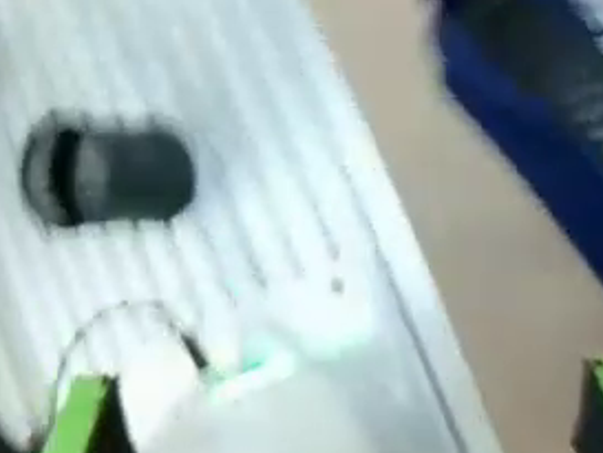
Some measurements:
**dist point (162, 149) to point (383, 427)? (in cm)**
24.6 cm

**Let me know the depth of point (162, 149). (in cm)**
56.5 cm

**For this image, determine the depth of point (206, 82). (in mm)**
574 mm

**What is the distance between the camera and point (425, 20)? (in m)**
0.352 m

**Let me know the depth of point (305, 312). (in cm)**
54.0 cm

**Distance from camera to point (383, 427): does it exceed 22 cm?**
Yes

